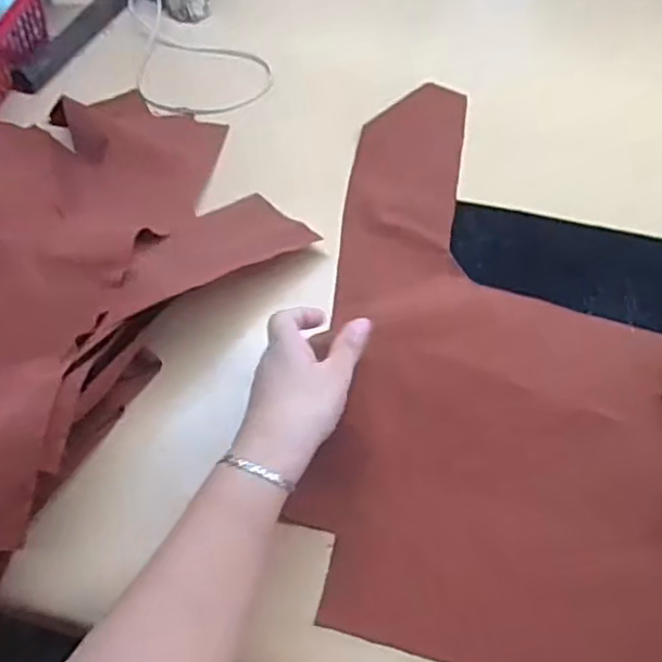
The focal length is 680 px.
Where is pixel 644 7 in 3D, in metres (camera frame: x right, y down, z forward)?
(0.346, -0.356, 0.774)

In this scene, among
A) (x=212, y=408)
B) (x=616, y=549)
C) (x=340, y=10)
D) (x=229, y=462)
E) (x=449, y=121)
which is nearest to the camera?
(x=229, y=462)

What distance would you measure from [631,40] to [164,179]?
0.559m

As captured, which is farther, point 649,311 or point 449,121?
point 449,121

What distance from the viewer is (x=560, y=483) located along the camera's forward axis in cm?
46.1

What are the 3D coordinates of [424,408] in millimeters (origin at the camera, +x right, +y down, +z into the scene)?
(66, 55, 475)

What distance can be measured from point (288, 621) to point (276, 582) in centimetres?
2.4

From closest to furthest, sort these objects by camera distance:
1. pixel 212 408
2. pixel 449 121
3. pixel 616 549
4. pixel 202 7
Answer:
1. pixel 616 549
2. pixel 212 408
3. pixel 449 121
4. pixel 202 7

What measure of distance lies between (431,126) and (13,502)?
1.529ft

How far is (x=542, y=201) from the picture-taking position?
34.47 inches

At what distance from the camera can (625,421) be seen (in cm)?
47.0

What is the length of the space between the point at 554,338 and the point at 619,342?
0.151 feet

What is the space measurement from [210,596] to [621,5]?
76.5 centimetres

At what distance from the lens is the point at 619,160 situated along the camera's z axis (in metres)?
0.853

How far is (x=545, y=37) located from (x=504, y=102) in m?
0.079

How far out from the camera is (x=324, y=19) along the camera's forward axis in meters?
0.831

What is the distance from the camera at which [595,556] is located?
17.37 inches

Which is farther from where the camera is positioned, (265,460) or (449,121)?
(449,121)

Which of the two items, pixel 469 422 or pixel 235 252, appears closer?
pixel 469 422

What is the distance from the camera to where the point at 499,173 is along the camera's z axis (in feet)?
2.823

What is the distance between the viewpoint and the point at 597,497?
456mm

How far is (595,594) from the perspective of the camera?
16.95 inches

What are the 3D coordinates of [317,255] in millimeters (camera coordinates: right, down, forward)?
(-11, -61, 562)
